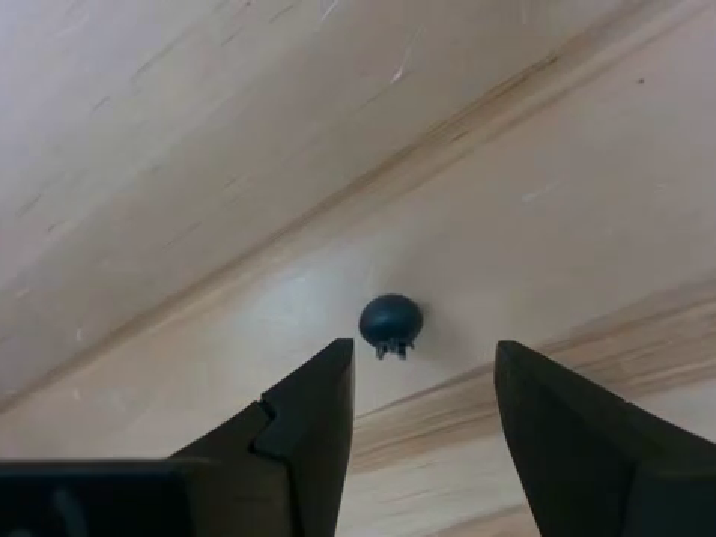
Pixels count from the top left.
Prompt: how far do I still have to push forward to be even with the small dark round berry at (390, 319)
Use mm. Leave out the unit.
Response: 14

